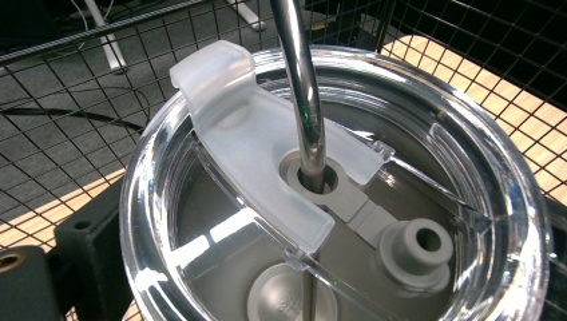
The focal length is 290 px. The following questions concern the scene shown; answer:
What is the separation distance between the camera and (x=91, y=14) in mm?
1416

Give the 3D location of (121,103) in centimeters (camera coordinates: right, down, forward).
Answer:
(-70.4, -24.7, 124.9)

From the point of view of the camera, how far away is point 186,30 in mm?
1559

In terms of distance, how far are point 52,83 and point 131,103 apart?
39.0 cm

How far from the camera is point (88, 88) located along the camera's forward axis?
49.79 inches

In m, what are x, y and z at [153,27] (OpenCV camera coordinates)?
(-0.709, -0.724, 1.565)

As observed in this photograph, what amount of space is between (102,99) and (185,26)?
0.636 metres

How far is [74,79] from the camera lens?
130.7cm

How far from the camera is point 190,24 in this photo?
159.1 cm

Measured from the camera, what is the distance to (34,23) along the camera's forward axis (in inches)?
50.17

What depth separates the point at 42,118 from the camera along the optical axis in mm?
1182

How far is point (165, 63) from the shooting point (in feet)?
4.567

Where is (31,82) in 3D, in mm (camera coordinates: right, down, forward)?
(-1133, -353, 1294)

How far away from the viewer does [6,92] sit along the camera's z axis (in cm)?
125.6
